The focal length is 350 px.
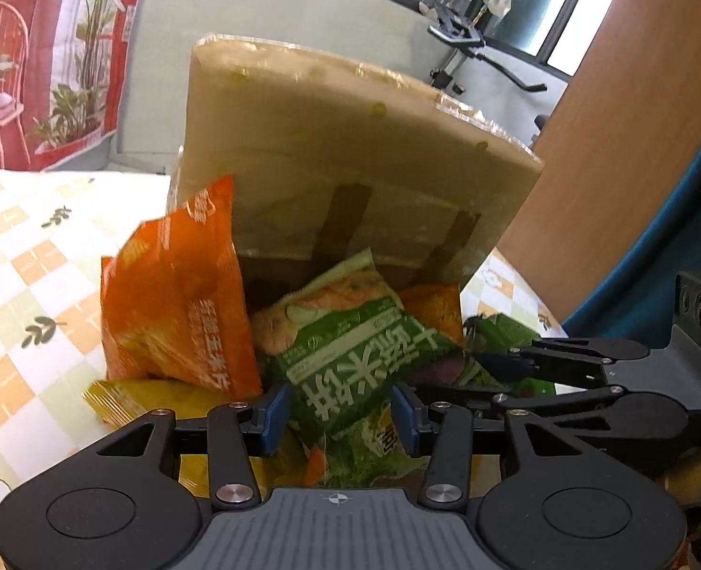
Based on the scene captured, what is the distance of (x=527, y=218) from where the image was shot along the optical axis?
24.62 inches

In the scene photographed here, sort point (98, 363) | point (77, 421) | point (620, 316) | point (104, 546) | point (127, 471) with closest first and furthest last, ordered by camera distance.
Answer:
point (104, 546)
point (127, 471)
point (77, 421)
point (98, 363)
point (620, 316)

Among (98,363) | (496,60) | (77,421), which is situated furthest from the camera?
(496,60)

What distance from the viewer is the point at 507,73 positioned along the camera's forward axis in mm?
1193

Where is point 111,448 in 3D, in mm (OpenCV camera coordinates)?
(-63, 42, 69)

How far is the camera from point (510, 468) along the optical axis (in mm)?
74

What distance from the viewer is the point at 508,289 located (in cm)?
49.0

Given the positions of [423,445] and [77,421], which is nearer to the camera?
[423,445]

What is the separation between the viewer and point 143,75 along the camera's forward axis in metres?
1.132

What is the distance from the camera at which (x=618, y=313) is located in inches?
18.25

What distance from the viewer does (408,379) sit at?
0.476 ft

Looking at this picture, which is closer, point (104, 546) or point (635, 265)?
point (104, 546)

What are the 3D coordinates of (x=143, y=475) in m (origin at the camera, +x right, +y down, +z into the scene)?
(-0.045, 0.040, 0.058)

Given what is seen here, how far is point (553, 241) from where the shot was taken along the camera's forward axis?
572 millimetres

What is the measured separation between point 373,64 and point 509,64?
2.077 ft

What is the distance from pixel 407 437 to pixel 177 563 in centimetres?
8.3

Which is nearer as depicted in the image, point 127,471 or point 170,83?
point 127,471

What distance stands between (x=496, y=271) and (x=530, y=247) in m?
0.165

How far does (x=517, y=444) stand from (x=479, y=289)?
406 millimetres

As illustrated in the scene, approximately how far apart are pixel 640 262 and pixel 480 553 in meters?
0.573

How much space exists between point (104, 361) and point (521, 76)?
161.3cm

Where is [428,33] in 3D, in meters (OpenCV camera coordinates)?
(0.385, -1.240, 1.382)

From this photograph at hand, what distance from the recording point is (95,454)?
61 mm
